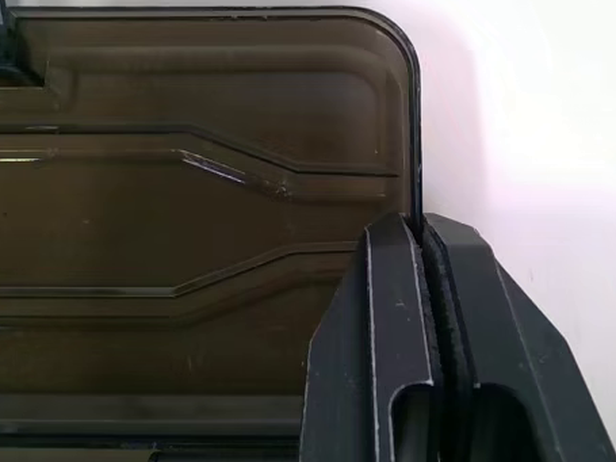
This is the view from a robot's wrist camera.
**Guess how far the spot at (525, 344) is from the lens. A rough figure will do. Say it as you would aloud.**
Six centimetres.

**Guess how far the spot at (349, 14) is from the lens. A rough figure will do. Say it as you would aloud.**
Ten centimetres.

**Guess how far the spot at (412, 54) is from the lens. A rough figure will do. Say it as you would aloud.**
Ten centimetres.

